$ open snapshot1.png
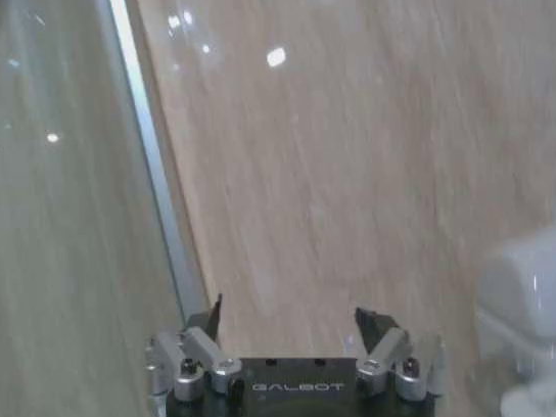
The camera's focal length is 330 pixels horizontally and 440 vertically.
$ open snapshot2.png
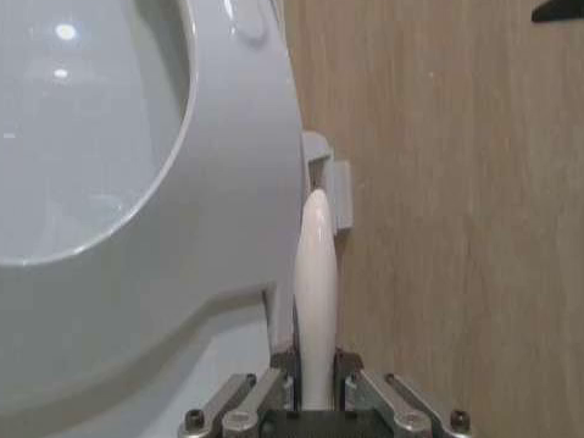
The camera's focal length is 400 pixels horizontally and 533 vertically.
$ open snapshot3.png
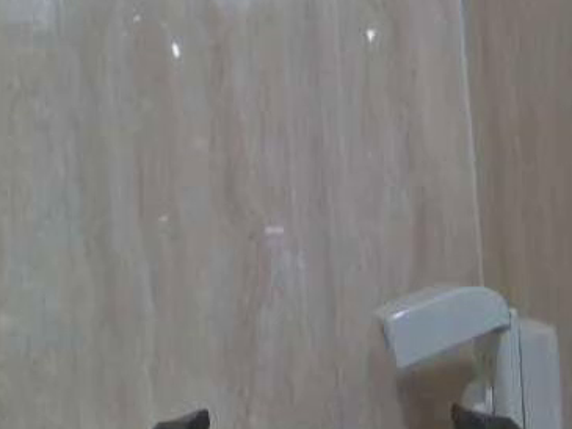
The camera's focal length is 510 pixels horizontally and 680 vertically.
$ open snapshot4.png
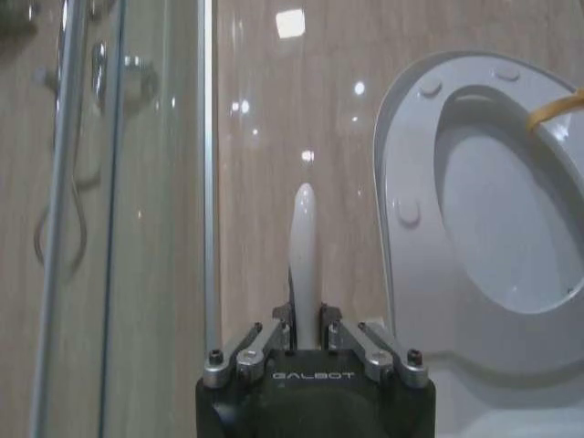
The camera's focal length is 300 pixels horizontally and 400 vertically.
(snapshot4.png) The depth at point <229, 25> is 100.9 centimeters.
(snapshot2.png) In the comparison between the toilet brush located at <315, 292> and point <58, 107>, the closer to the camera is the toilet brush located at <315, 292>.
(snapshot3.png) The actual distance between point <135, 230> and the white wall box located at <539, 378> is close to 44.3 centimeters.
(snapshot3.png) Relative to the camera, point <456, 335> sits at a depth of 43.9 centimeters.
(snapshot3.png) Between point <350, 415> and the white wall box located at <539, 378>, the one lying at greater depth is point <350, 415>.
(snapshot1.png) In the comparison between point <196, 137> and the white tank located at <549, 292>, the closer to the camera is the white tank located at <549, 292>.
